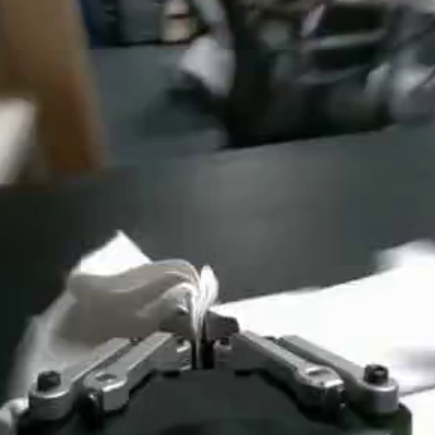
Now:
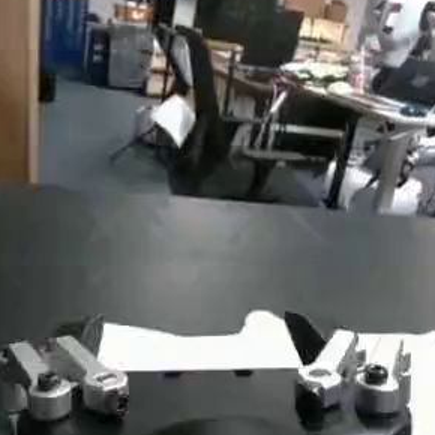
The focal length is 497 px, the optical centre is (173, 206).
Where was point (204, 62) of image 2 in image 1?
out of view
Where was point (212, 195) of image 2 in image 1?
[268, 133]
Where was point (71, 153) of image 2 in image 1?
[111, 121]
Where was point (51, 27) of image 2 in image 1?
out of view
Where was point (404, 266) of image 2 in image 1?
out of view
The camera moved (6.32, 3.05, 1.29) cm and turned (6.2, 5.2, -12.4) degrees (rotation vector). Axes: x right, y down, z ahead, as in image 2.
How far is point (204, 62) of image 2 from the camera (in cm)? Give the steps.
Match in image 1: out of view, so can't triangulate
Depth ≈ 167.2 cm
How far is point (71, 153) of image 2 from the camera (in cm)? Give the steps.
Match in image 1: (111, 121)
Lens distortion: small
Corrected for the turn = (111, 121) rotated by (-6.2, -5.2, 12.4) degrees = (80, 158)
Parallax in x = 80 - 71 = 9 px, too small to triangulate
Depth ≈ 363.6 cm
